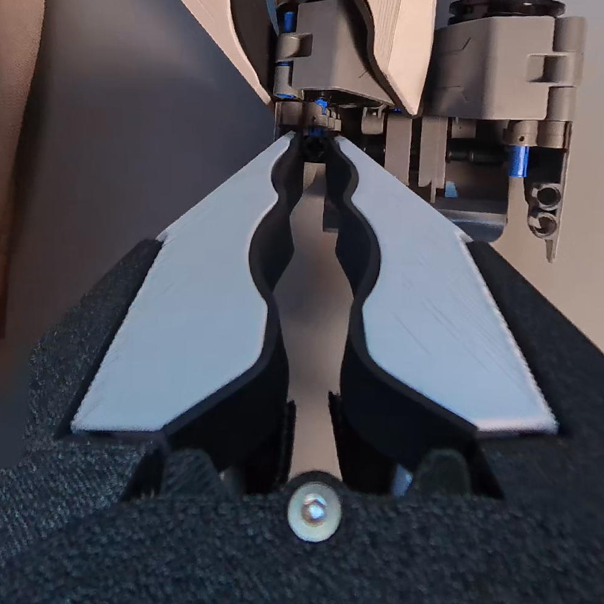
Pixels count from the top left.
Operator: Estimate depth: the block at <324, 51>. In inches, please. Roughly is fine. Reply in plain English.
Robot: The distance from the camera to the block at <324, 51> is 5 in.
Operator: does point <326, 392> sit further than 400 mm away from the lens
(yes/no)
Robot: No.
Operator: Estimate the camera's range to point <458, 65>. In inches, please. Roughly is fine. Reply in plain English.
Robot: The depth of point <458, 65> is 5 in.
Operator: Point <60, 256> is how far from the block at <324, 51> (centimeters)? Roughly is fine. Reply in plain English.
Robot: The direct distance between the block at <324, 51> and point <60, 256> works out to 14 cm.
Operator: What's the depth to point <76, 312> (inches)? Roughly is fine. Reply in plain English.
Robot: The distance between the lens and point <76, 312> is 3 in.
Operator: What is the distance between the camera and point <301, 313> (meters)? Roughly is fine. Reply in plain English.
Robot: The estimated depth of point <301, 313> from the camera is 0.18 m.
